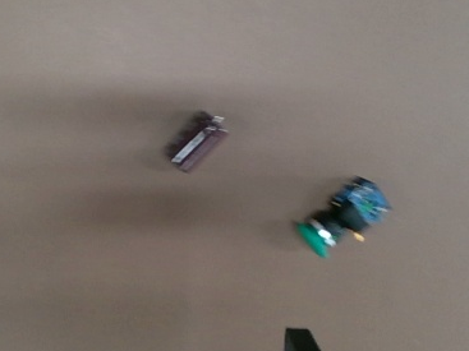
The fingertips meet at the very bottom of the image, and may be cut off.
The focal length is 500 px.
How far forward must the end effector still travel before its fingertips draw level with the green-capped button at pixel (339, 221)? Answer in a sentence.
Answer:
For the fingertips to be even with the green-capped button at pixel (339, 221), the arm must advance 11.0 in.
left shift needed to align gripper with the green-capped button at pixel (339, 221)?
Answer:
No
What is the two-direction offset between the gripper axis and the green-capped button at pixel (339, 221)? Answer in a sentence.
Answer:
In the gripper's own frame, pointing the fingers straight at the green-capped button at pixel (339, 221) calls for a shift of 6.4 in right and 1.2 in down.
